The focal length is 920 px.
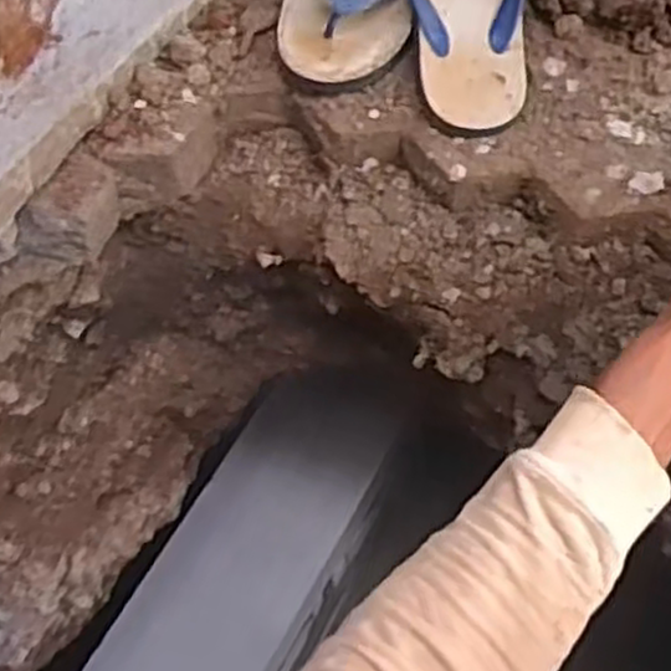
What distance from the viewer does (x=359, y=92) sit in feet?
2.314

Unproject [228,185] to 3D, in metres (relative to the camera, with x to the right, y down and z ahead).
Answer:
(-0.089, -0.125, 0.758)

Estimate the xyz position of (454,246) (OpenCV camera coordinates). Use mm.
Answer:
(93, -71, 719)

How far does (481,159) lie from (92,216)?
29.9cm

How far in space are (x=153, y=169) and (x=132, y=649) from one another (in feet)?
2.544

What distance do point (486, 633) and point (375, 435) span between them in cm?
85.6

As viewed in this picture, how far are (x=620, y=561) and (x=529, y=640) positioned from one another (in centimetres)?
6.3

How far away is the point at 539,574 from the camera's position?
447 mm

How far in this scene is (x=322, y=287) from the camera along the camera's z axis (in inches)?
30.98

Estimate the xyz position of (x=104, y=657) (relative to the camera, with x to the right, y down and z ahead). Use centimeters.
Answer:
(-29.6, 40.7, 127.3)

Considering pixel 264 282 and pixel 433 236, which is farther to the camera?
pixel 264 282

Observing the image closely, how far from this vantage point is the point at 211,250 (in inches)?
30.81

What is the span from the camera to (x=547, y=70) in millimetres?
719

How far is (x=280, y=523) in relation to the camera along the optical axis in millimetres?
1297

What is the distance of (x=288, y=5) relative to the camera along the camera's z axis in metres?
0.723

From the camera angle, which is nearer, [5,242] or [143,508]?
[5,242]

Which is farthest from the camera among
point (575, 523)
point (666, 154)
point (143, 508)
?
point (143, 508)

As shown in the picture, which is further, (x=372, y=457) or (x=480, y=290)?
(x=372, y=457)

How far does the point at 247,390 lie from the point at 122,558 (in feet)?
0.688

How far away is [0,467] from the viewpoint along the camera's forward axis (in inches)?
33.65

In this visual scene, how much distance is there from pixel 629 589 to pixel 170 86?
1.143m

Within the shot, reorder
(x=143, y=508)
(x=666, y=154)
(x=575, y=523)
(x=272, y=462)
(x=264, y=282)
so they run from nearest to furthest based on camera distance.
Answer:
1. (x=575, y=523)
2. (x=666, y=154)
3. (x=264, y=282)
4. (x=143, y=508)
5. (x=272, y=462)

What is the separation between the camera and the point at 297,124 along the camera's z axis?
2.424 ft
